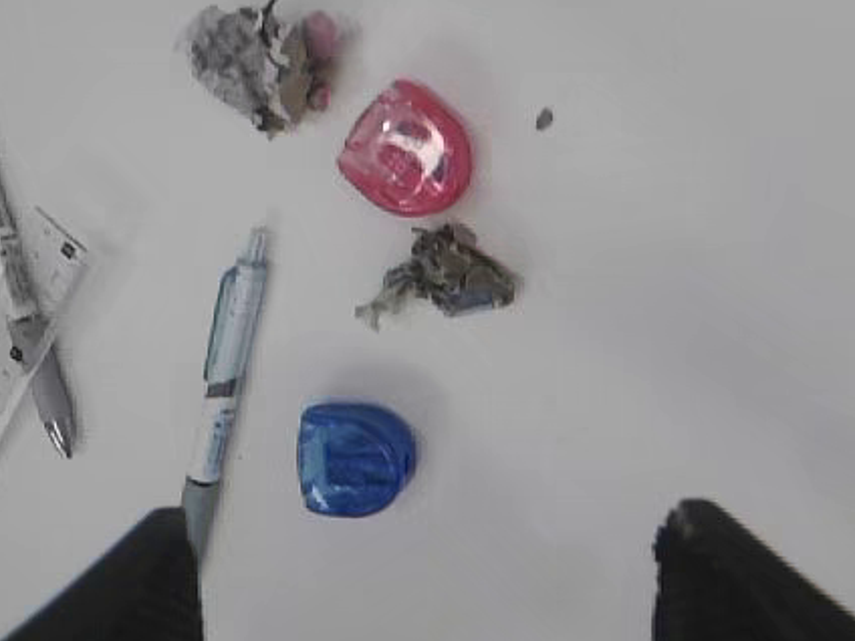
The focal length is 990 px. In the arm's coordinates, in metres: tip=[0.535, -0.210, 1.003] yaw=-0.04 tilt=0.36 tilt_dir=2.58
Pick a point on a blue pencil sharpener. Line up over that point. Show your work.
Blue pencil sharpener: at (357, 454)
Spot straight below the gripper: (610, 246)
Offset right in the picture ≈ -0.079 m
Offset up in the picture ≈ -0.072 m
Picture right, in the arm's axes = (cos(yaw), sin(yaw)) = (cos(-0.04), sin(-0.04)) = (0.999, -0.040)
Picture up, in the arm's axes = (-sin(yaw), cos(yaw)) = (0.040, 0.999)
Move = offset right * picture right + offset up * picture up = -0.079 * (0.999, -0.040) + (-0.072) * (0.040, 0.999) = (-0.082, -0.069) m
Target = tip + move = (0.535, -0.210) + (-0.082, -0.069) = (0.453, -0.279) m
Distance to move = sqrt((-0.082)^2 + (-0.069)^2) = 0.107 m
Already lined up (within 0.02 m)? 0.107 >= 0.02, so no
